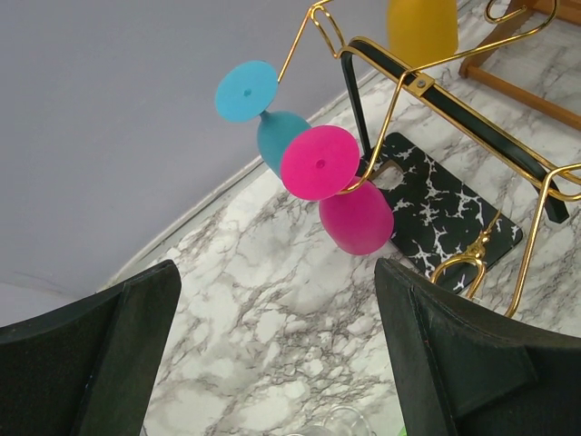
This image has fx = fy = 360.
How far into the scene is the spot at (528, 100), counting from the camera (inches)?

21.5

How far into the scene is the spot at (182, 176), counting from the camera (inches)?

25.6

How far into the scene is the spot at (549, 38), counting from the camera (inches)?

23.5

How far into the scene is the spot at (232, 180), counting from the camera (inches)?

27.9

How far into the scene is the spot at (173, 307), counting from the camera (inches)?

5.6

